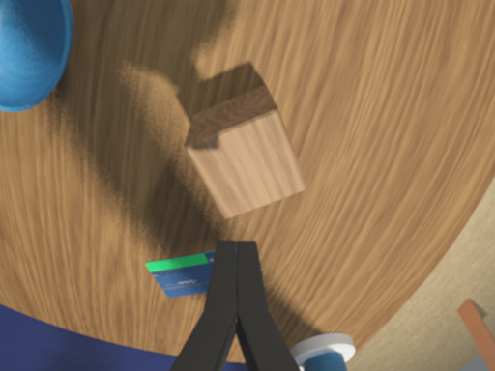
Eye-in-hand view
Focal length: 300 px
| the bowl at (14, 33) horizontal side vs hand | Left |
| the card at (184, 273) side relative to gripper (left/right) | Left |
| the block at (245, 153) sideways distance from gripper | Right 0.4 cm |
